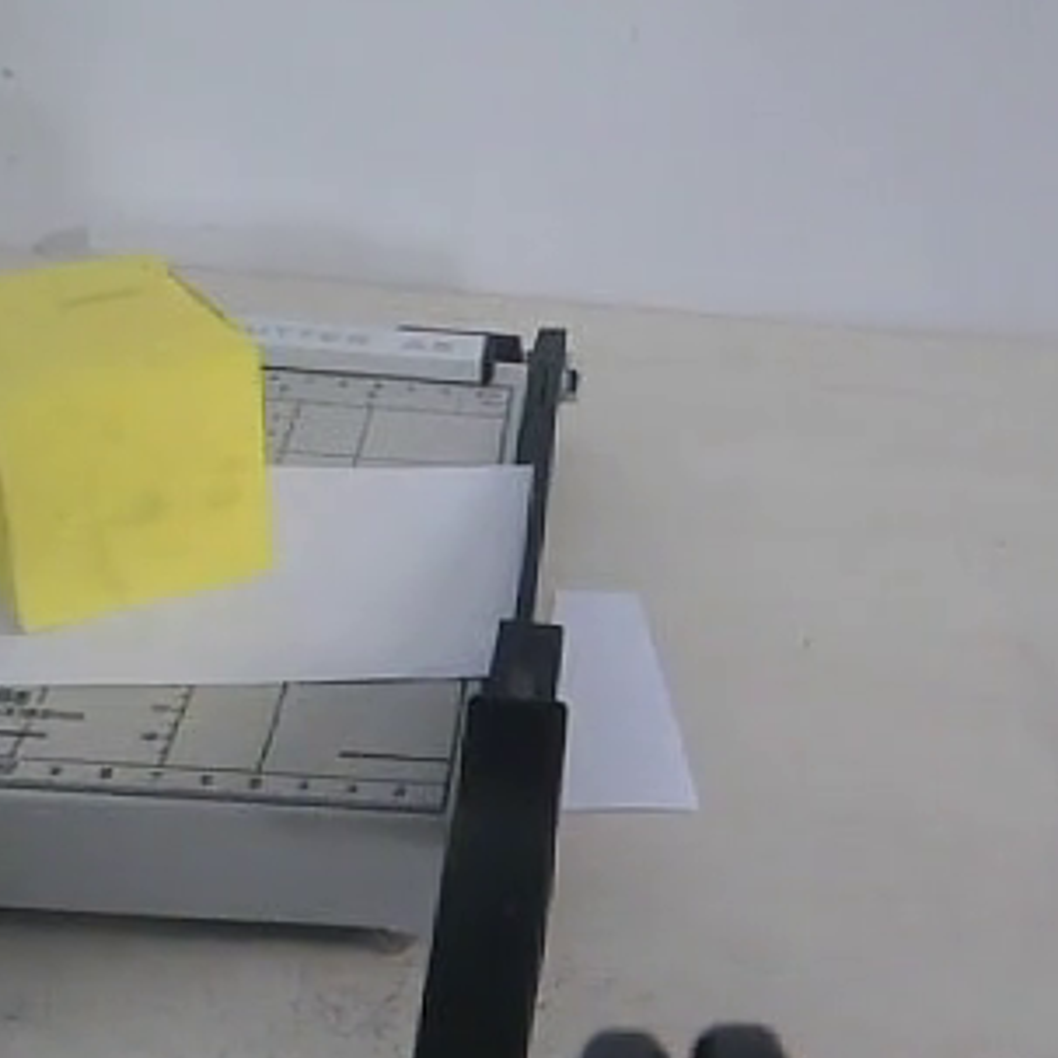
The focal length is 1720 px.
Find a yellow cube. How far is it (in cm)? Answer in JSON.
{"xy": [89, 389], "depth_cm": 37.4}
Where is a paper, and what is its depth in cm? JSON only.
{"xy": [392, 581], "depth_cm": 43.1}
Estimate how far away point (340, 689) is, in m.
0.392
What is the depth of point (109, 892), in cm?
36.7
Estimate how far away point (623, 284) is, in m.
0.678
